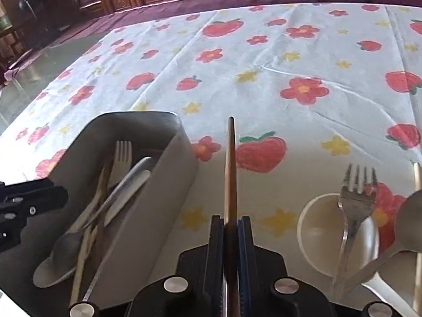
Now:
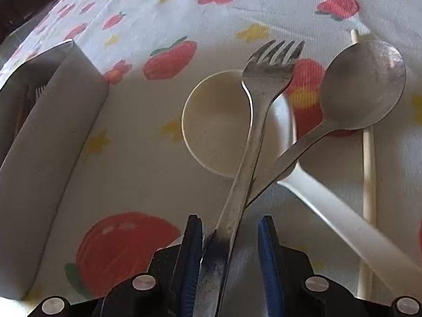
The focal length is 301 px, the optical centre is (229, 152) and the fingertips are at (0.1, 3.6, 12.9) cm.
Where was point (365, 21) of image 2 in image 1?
out of view
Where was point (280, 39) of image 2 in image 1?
[361, 162]
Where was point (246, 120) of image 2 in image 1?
[340, 234]
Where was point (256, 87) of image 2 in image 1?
[350, 210]
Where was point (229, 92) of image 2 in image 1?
[328, 209]
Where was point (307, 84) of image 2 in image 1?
[381, 206]
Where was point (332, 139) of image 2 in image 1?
[397, 254]
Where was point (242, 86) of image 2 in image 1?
[340, 207]
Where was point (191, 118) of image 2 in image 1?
[304, 227]
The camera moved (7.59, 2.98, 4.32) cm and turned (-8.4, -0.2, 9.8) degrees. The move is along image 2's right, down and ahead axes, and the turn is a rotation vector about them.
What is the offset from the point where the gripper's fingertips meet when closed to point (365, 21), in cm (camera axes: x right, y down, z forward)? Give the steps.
Same point in image 1: out of view, so can't triangulate
Depth ≈ 18.4 cm
Right of the camera ≈ 9.7 cm
Down from the camera ≈ -9.3 cm
From the fingertips = (right, down, depth) - fingertips = (9.7, -9.3, 18.4) - (0.1, 3.6, 12.9) = (9.6, -12.9, 5.5) cm
Between the fingers? no
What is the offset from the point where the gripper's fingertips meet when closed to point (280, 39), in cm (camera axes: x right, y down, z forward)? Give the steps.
Same point in image 1: (361, 162)
Lens distortion: too large to triangulate
Depth ≈ 20.1 cm
Right of the camera ≈ 3.6 cm
Down from the camera ≈ -8.0 cm
From the fingertips = (right, down, depth) - fingertips = (3.6, -8.0, 20.1) - (0.1, 3.6, 12.9) = (3.5, -11.6, 7.2) cm
Between the fingers? no
